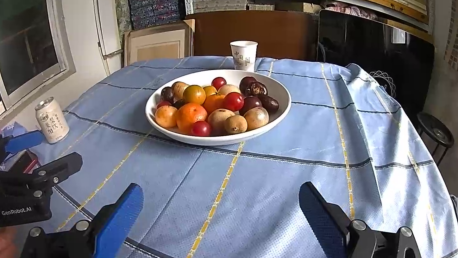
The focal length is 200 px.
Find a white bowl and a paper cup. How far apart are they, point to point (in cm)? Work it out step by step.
White bowl: pixel (279, 91), depth: about 35.7 cm
Paper cup: pixel (243, 55), depth: about 48.1 cm
Offset in the image plane: about 13.1 cm
Depth offset = 48.1 - 35.7 = 12.4 cm
Straight-line distance = sqrt(offset in the image plane^2 + depth offset^2) = sqrt(13.1^2 + 12.4^2) = 18.0 cm
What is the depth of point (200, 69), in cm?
57.5
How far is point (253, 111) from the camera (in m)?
0.260
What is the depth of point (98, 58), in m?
1.283
